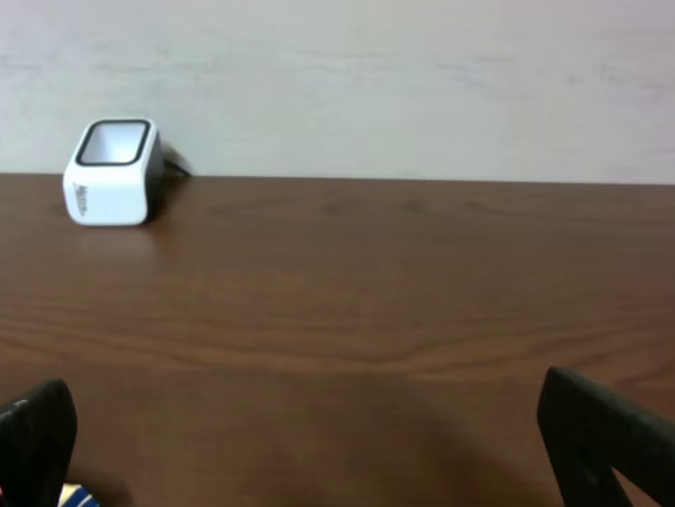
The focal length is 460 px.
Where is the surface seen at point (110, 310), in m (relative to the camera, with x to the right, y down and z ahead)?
(-0.188, 0.047, 0.362)

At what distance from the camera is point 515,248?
1.536 ft

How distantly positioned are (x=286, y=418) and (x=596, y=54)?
51.7 centimetres

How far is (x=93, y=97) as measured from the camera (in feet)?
1.80

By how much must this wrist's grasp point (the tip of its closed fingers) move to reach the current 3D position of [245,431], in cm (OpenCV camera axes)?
(-4.8, 7.4, 17.9)

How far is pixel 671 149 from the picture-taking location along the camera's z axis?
1.928ft

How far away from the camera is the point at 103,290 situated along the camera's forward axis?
383 mm

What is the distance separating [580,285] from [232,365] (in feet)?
1.01

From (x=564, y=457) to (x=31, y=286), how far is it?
43.3 centimetres

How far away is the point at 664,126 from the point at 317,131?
41.3cm

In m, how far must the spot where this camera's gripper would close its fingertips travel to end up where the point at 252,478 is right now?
0.18

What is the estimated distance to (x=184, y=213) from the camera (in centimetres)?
51.1

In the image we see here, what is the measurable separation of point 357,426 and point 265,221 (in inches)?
10.84

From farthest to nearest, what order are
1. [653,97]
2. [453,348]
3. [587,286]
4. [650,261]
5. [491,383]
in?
[653,97] > [650,261] > [587,286] > [453,348] > [491,383]

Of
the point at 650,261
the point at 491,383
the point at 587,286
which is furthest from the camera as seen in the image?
the point at 650,261

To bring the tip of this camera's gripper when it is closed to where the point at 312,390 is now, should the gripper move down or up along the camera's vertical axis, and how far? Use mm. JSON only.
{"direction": "down", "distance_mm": 57}

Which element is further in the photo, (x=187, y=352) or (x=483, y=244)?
(x=483, y=244)

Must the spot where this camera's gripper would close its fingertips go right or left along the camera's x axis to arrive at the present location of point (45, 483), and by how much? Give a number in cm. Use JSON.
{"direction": "left", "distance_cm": 4.4}

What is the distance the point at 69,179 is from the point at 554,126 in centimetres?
55.7

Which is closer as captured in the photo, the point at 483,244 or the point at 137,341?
the point at 137,341

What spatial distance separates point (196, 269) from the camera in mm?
416

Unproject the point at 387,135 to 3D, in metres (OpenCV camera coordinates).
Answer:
(0.061, -0.147, 0.576)

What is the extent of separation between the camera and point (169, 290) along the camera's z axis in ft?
1.28

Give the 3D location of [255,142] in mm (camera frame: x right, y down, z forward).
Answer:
(-107, -142, 580)

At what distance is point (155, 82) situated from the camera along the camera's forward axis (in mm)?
539

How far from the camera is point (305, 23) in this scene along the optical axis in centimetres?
50.8

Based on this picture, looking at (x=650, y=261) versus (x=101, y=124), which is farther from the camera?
(x=101, y=124)
